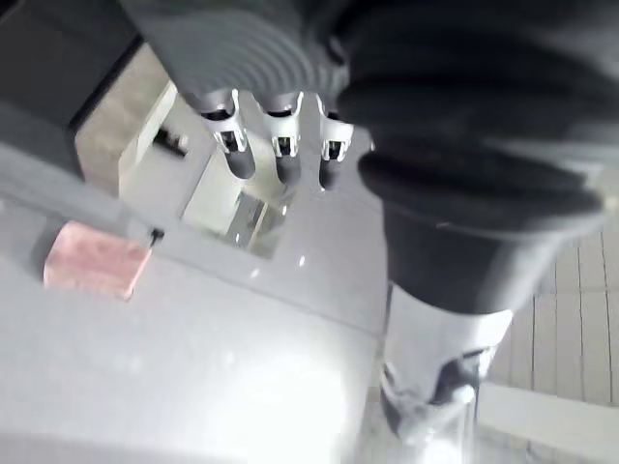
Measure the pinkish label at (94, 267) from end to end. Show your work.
Actual size: about 24.0 cm
Opposite edges: (87, 290), (105, 233)
Size in the image = sqrt((105 - 87)^2 + (290 - 233)^2) = 60 px
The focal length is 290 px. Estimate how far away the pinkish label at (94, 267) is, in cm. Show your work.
Depth = focal length * actual size / size in the image = 290 * 24.0 / 60 = 116.0 cm
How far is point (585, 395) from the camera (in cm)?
128.2
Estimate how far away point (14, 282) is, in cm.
108.2
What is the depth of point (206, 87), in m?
0.09
